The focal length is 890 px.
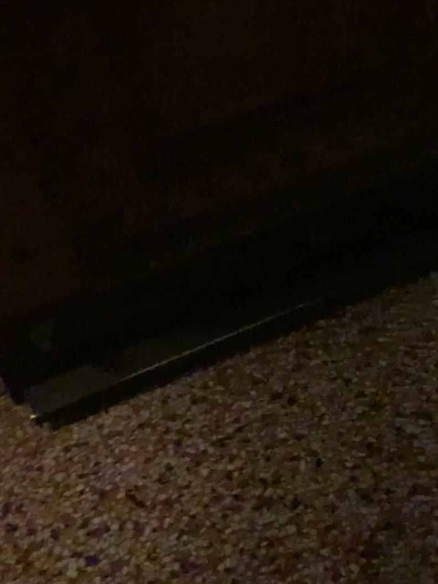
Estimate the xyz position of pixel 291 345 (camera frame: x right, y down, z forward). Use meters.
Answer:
(0.15, 0.11, 1.80)

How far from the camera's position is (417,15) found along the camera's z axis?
1523 millimetres

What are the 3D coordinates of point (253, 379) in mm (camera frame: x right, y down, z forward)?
(69, 168, 1752)

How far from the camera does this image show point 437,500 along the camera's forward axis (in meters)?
1.52

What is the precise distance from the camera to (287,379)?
1.74 m

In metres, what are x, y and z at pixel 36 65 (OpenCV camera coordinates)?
(-0.27, -0.33, 1.28)

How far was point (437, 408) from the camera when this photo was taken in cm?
165

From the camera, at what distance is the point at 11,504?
1.63 m

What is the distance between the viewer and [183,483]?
5.28 ft

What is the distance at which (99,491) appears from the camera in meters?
1.62

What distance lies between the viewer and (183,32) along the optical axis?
1369 mm

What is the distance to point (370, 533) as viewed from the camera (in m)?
1.49
